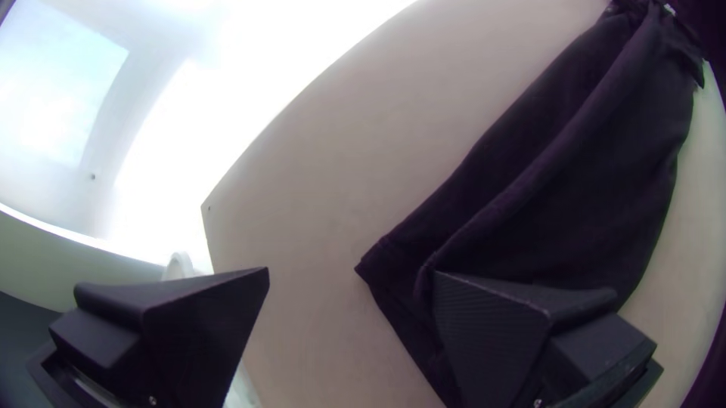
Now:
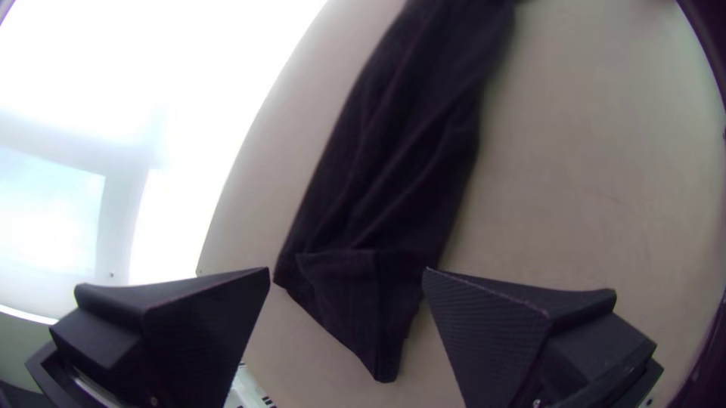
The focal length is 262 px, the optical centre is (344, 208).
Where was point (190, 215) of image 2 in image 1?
[212, 134]
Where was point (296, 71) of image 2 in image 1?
[434, 9]
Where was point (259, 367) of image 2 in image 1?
[262, 378]
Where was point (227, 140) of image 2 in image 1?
[295, 57]
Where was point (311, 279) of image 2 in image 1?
[428, 310]
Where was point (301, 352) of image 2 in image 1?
[348, 391]
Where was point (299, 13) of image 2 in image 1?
out of view
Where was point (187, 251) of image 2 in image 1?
[192, 176]
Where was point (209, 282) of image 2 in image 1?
on the gripper
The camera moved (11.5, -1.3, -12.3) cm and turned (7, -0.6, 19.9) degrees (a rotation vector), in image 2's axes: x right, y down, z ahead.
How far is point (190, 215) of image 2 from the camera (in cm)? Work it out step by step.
In image 1: (212, 134)
Lens distortion: too large to triangulate
Depth ≈ 58.3 cm
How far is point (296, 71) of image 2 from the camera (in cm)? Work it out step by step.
In image 1: (434, 9)
Lens distortion: too large to triangulate
Depth ≈ 40.8 cm
